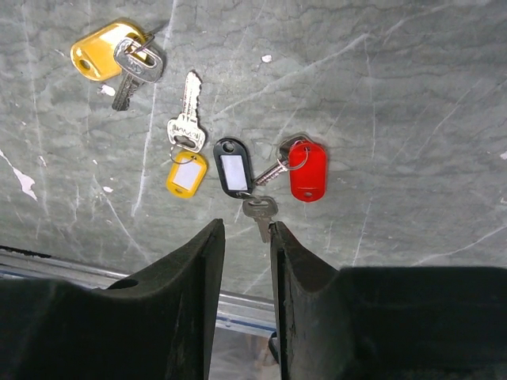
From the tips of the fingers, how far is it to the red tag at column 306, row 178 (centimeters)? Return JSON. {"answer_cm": 6.1}
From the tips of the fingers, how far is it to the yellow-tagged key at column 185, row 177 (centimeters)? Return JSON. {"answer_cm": 8.8}
